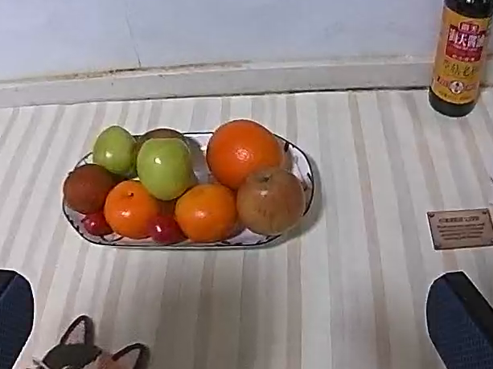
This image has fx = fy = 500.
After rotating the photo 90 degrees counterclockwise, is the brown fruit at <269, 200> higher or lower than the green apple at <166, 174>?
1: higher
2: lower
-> 1: higher
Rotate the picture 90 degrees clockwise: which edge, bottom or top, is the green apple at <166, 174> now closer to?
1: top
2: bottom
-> 1: top
